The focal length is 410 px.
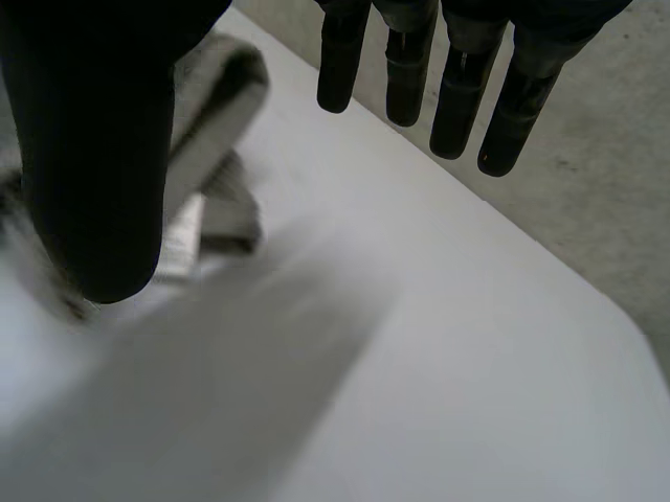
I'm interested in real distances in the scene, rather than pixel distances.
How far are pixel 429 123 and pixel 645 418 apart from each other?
0.450 metres

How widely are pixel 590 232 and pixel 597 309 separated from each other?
0.116 metres

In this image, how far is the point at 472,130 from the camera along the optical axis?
0.605 meters

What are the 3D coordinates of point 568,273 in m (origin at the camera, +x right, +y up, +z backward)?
(0.341, -0.037, -0.588)

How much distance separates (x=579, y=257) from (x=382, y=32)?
445 millimetres

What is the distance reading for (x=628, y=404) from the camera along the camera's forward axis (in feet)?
1.321

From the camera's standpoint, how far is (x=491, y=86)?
0.575 metres

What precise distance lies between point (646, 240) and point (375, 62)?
465 mm

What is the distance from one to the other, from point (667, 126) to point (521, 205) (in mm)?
193

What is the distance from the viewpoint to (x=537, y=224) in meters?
0.618

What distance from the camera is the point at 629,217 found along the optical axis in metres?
0.566

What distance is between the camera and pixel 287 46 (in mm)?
673

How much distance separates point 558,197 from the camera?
593 millimetres

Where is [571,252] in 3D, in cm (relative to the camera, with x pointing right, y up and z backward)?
(35.9, -0.7, -61.3)

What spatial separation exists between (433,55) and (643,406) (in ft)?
1.643

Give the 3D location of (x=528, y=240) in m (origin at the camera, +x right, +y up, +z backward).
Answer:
(0.287, 0.011, -0.600)

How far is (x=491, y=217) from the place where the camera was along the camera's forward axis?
1.934ft

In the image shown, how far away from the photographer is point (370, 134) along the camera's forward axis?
556mm
